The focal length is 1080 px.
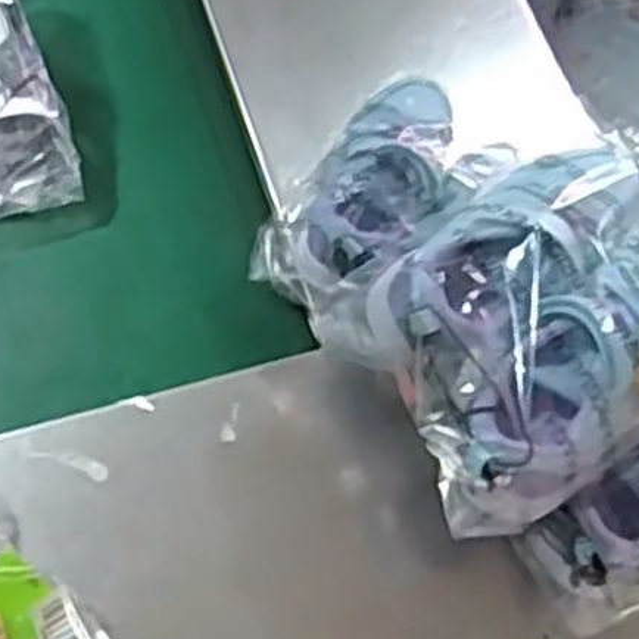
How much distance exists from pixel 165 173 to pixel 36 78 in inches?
4.65

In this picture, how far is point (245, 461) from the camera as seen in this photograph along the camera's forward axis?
26.54 inches

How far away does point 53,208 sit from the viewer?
74.5 centimetres

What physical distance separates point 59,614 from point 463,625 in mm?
232

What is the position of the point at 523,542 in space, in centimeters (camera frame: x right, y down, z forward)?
(11.9, 13.1, 65.7)

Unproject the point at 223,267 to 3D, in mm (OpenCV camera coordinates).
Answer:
(-67, -36, 745)

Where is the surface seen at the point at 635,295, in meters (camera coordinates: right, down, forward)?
(0.170, -0.014, 0.602)

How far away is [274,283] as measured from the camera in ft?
2.411

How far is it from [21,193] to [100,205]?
58mm

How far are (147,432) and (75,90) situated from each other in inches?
11.22

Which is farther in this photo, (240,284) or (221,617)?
(240,284)

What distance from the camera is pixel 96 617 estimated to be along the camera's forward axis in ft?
2.063

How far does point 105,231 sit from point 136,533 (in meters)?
0.221

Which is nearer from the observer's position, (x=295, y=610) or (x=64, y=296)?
(x=295, y=610)

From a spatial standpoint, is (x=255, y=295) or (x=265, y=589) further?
(x=255, y=295)

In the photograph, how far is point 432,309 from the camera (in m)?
0.575

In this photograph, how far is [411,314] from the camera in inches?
22.63

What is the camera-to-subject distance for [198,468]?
67.1 centimetres

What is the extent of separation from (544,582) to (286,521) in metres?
0.154

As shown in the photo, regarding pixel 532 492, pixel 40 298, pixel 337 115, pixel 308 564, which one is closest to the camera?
pixel 532 492

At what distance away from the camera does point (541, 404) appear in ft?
1.919

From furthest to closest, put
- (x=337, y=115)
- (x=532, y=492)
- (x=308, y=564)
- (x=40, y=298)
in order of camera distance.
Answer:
(x=337, y=115) → (x=40, y=298) → (x=308, y=564) → (x=532, y=492)

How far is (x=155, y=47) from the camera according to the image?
0.838 metres
